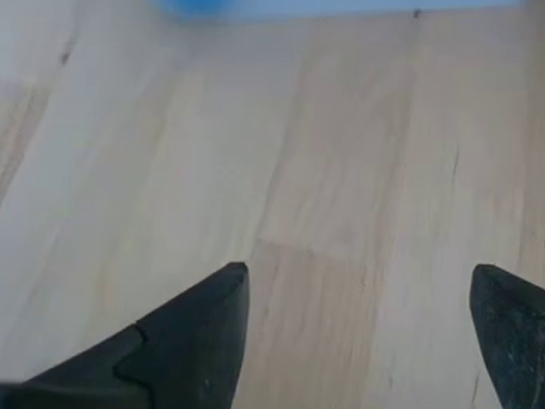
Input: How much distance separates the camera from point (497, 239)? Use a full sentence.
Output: The depth of point (497, 239) is 173 millimetres.
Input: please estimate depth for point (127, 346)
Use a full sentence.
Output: Point (127, 346) has a depth from the camera of 72 millimetres.
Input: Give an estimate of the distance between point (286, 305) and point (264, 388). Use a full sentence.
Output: The real-world distance between point (286, 305) and point (264, 388) is approximately 28 millimetres.
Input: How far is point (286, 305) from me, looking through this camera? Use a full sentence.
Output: Along the camera's viewing axis, point (286, 305) is 168 millimetres out.
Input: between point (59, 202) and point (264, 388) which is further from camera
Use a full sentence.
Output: Between point (59, 202) and point (264, 388), the greater distance from the camera belongs to point (59, 202).
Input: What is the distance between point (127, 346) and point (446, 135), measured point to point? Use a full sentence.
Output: distance from point (127, 346) to point (446, 135) is roughly 155 millimetres
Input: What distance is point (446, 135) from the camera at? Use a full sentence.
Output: The distance from the camera to point (446, 135) is 189 millimetres.
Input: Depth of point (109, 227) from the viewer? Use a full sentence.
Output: Judging by eye, point (109, 227) is 181 millimetres from the camera.
